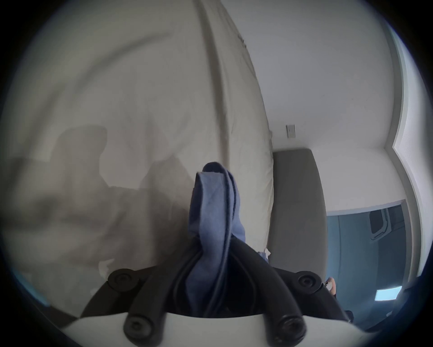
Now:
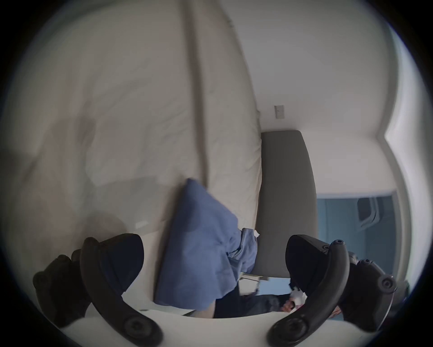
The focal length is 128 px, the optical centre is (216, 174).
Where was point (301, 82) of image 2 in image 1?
[309, 101]
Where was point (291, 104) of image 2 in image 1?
[301, 124]
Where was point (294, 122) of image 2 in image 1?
[305, 140]
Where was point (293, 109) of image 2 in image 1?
[303, 128]
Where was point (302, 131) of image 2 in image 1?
[312, 149]
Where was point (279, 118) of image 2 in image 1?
[290, 137]
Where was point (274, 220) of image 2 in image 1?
[284, 238]
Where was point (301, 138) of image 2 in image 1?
[312, 156]
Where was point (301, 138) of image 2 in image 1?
[311, 156]
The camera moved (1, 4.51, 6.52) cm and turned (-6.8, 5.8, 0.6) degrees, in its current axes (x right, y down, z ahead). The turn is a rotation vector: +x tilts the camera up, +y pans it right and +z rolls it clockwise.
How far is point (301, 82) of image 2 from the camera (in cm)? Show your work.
Match in image 1: (309, 101)
Lens distortion: too large to triangulate
Depth ~ 84.9 cm
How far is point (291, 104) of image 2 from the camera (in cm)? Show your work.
Match in image 1: (301, 124)
Lens distortion: too large to triangulate
Depth ~ 109.0 cm
